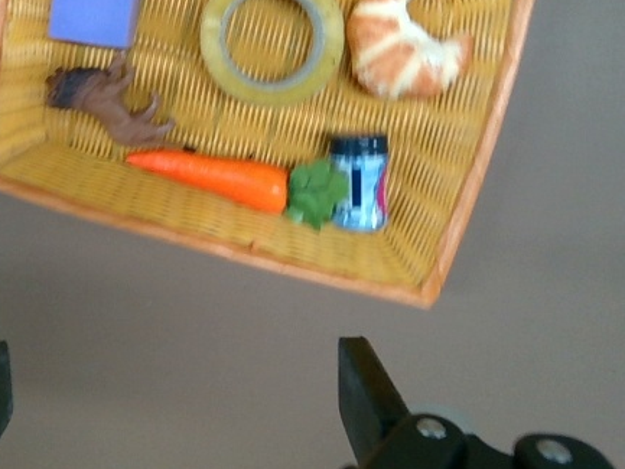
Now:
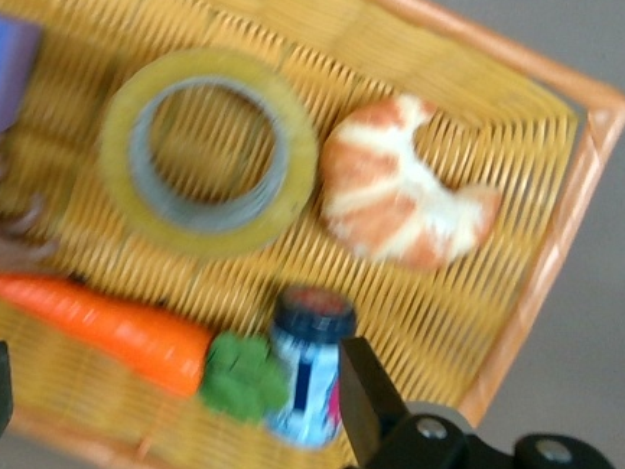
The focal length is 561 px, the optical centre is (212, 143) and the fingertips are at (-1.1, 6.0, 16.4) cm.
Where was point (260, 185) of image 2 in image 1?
[308, 57]
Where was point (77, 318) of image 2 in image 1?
[194, 171]
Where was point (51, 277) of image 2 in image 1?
[171, 149]
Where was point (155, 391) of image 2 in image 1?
[256, 215]
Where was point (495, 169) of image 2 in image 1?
[467, 22]
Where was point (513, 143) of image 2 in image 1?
[475, 1]
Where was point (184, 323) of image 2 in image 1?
[268, 166]
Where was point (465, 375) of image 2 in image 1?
[466, 161]
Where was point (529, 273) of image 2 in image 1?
[496, 82]
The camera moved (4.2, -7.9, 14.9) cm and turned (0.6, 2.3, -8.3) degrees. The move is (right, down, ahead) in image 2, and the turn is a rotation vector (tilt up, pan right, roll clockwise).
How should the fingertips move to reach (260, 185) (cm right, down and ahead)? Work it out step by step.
Match in image 1: (308, 57)
Lens distortion: small
Without the rotation = (308, 57) rotated by (-0.6, -2.3, 8.3) degrees = (296, 77)
Parallax in y = 77 - 185 = -108 px
Pixels from centre = 77 - 143 = -66 px
Depth = (focal length * move down - pixels from centre * move ahead) / parallax = (561 * (-7.9) - (-66) * 14.9) / (-108) = (-4431.9 - (-983.4)) / (-108) = -3448.5 / (-108) = 31.9 cm
Right of the camera = (x - centre x) * depth / focal length = (260 - 212) * 31.9 / 561 = 2.7 cm
Down from the camera = (y - centre y) * depth / focal length = (185 - 143) * 31.9 / 561 = 2.4 cm
From the fingertips = (right, down, depth) - fingertips = (2.7, 2.4, 31.9) - (-1.1, 6.0, 16.4) = (3.8, -3.6, 15.5) cm
Would the fingertips close on that exact spot? no
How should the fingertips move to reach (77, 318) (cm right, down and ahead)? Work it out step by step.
Match in image 1: (194, 171)
Lens distortion: small
Without the rotation = (194, 171) rotated by (-0.6, -2.3, 8.3) degrees = (167, 172)
Parallax in y = 172 - 318 = -146 px
Pixels from centre = 172 - 143 = 29 px
Depth = (focal length * move down - pixels from centre * move ahead) / parallax = (561 * (-7.9) - 29 * 14.9) / (-146) = (-4431.9 - 432.1) / (-146) = -4864 / (-146) = 33.3 cm
Right of the camera = (x - centre x) * depth / focal length = (77 - 212) * 33.3 / 561 = -8.0 cm
Down from the camera = (y - centre y) * depth / focal length = (318 - 143) * 33.3 / 561 = 10.4 cm
From the fingertips = (right, down, depth) - fingertips = (-8.0, 10.4, 33.3) - (-1.1, 6.0, 16.4) = (-6.9, 4.4, 16.9) cm
Would the fingertips close on that exact spot? no
